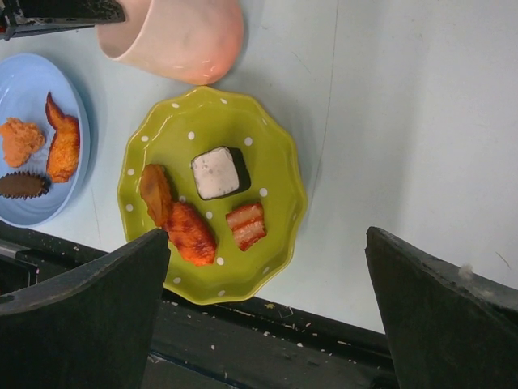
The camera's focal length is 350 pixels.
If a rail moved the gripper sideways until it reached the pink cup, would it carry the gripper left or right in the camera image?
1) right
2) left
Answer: 2
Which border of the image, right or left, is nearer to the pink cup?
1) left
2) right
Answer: 1
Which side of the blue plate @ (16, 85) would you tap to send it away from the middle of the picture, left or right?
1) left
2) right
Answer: 2
